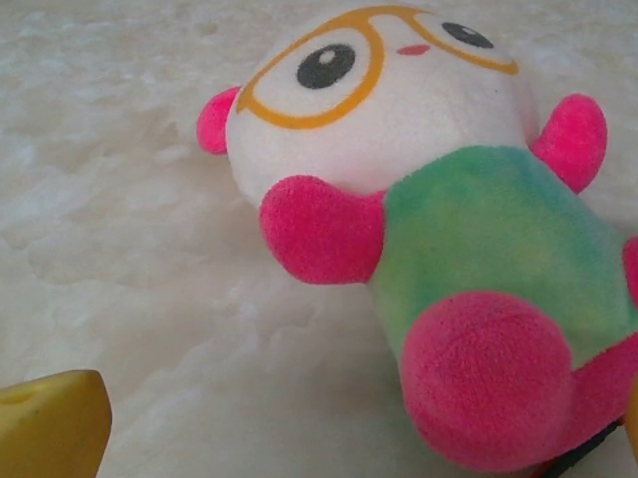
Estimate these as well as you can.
Lining my fingers up with the plush toy at pixel (446,235) takes a sideways move of 0.022 m to the right.
